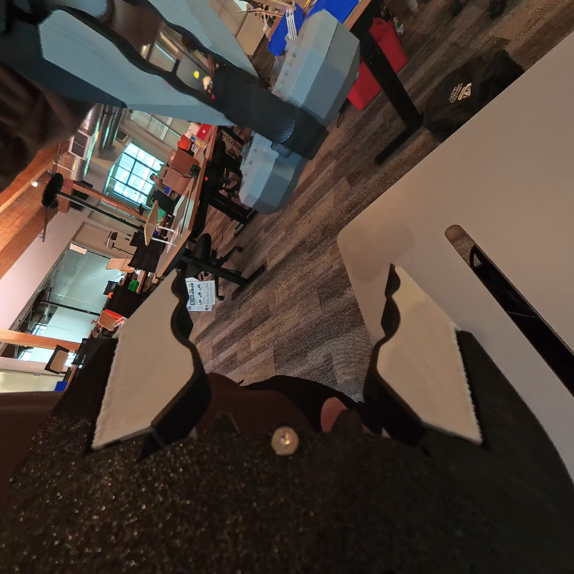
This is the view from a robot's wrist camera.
The range from the camera to pixel <377, 92> is 190.5 centimeters.
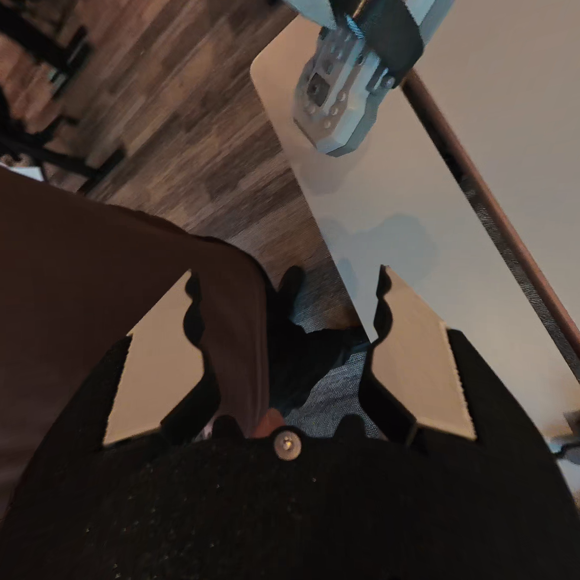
The range from the camera to pixel <573, 61> is 22.9 centimeters.
